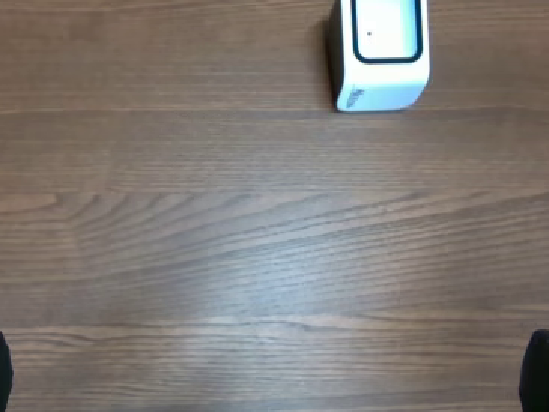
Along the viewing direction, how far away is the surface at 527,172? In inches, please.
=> The camera is 21.5 in from the surface at 527,172.
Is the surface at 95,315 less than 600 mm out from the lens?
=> yep
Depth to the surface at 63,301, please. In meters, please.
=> It's about 0.439 m away.
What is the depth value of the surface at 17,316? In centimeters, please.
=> Estimated at 43.1 cm.
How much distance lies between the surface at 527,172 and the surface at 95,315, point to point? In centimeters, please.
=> Best guess: 47.4 cm.
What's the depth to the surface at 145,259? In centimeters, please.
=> The camera is 46.0 cm from the surface at 145,259.
